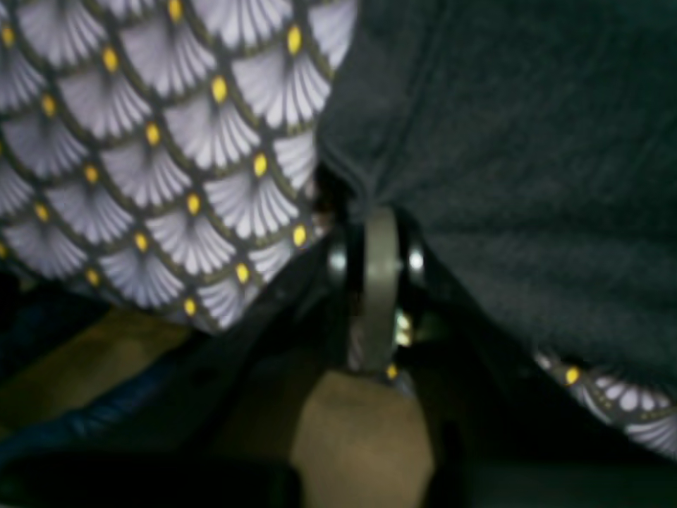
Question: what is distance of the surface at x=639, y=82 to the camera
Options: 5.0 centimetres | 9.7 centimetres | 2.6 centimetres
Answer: 9.7 centimetres

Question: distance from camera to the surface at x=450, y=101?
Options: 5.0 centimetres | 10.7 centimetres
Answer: 10.7 centimetres

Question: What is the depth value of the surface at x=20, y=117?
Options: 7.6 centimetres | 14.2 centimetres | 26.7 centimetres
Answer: 14.2 centimetres

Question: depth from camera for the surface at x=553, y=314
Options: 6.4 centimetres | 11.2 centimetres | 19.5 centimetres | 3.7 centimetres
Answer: 11.2 centimetres

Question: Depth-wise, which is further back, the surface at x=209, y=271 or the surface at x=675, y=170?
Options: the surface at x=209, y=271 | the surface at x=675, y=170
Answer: the surface at x=209, y=271

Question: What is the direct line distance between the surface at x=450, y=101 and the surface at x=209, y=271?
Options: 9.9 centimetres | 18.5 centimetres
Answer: 9.9 centimetres

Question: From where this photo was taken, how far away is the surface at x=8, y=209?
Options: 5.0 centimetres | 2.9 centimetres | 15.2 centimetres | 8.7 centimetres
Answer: 15.2 centimetres

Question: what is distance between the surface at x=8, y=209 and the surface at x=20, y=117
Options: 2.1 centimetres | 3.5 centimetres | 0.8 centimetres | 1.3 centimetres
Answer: 3.5 centimetres

